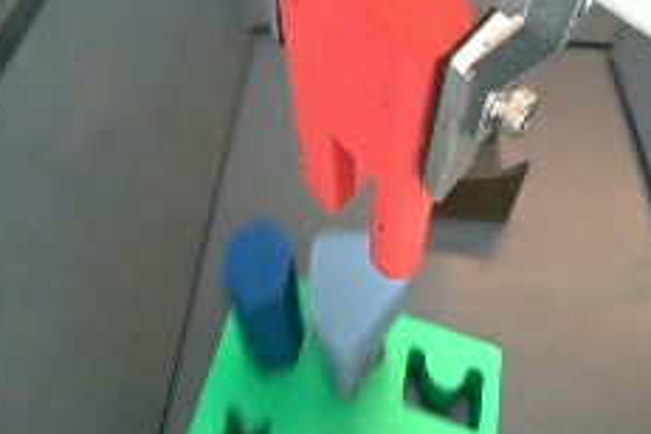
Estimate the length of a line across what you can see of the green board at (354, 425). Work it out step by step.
Actual span ≈ 23.7 cm
Edge pixels: (193, 425), (497, 425)
Span in the image = 497 − 193 = 304 px
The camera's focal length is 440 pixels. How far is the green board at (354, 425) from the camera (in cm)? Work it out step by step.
Depth = focal length × actual span ÷ span in the image = 440 × 23.7 ÷ 304 = 34.3 cm
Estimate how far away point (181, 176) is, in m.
0.469
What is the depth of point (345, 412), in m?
0.346
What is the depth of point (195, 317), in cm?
43.9
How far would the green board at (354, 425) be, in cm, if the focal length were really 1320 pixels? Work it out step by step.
Depth = focal length × actual span ÷ span in the image = 1320 × 23.7 ÷ 304 = 102.9 cm
